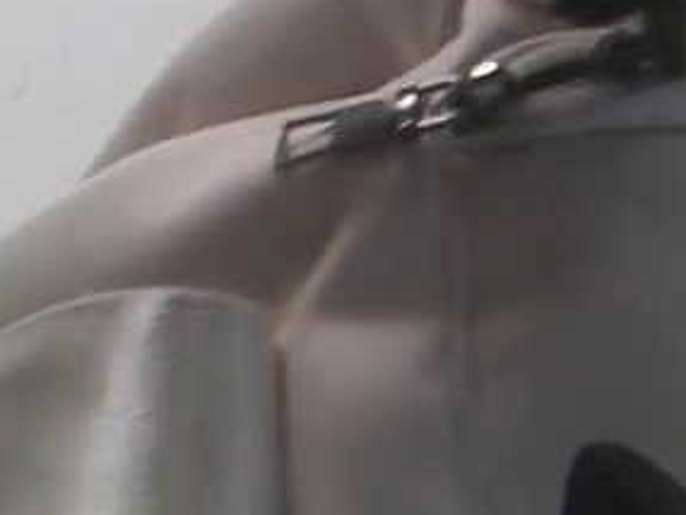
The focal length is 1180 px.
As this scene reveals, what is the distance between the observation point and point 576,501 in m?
0.122

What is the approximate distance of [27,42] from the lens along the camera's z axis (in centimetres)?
42.2

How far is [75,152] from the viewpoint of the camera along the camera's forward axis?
399 mm

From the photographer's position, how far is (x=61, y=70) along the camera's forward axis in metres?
0.420
